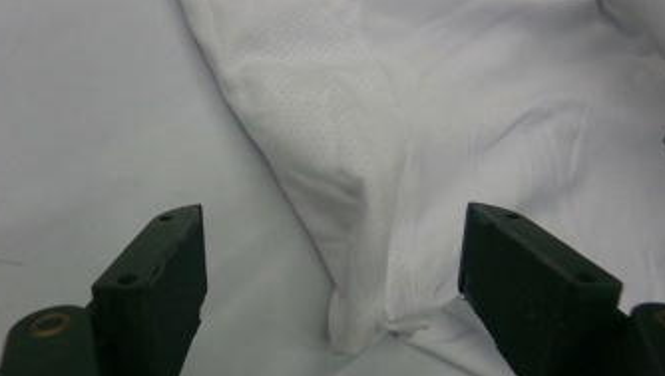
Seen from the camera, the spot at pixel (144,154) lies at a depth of 14.3 cm.
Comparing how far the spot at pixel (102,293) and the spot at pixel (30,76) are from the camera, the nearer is the spot at pixel (102,293).
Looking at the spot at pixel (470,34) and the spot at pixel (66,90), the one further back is the spot at pixel (470,34).
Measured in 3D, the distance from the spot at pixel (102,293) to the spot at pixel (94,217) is 7.7 cm.
